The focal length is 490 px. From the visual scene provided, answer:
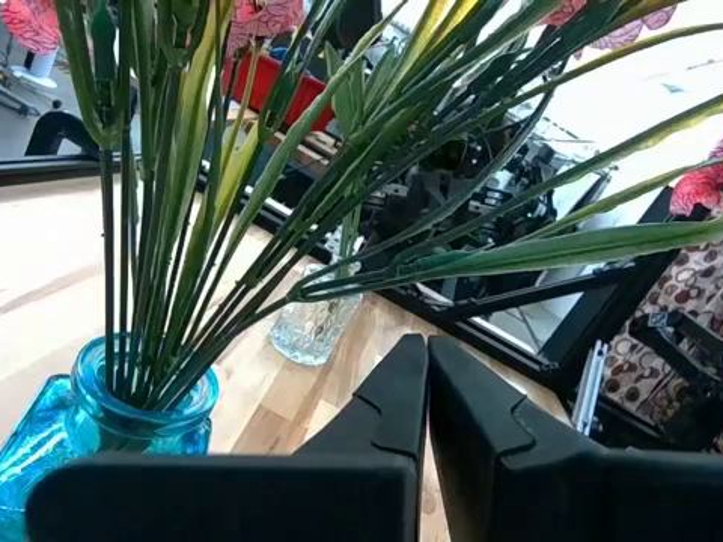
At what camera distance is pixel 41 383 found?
31.6 cm

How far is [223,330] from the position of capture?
16.4 centimetres

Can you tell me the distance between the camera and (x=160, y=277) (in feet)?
0.519

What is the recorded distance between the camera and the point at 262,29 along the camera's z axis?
0.489 feet

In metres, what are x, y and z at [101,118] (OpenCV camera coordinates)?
(-0.069, -0.041, 0.133)

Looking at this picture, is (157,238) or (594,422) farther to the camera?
(594,422)

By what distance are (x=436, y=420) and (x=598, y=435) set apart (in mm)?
831

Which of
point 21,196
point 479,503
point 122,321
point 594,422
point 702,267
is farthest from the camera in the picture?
point 702,267

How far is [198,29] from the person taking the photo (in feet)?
0.451

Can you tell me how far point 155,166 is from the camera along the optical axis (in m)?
0.147

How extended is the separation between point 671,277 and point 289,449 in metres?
3.981

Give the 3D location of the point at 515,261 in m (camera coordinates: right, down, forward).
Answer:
(0.041, -0.003, 0.128)

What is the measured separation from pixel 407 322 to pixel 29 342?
0.490 meters

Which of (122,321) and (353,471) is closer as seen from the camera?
(353,471)

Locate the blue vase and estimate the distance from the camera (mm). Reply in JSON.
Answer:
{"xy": [82, 437], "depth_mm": 159}

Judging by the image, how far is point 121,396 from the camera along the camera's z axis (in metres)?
0.163

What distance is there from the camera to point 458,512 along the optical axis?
0.253ft

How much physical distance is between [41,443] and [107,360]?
3.5cm
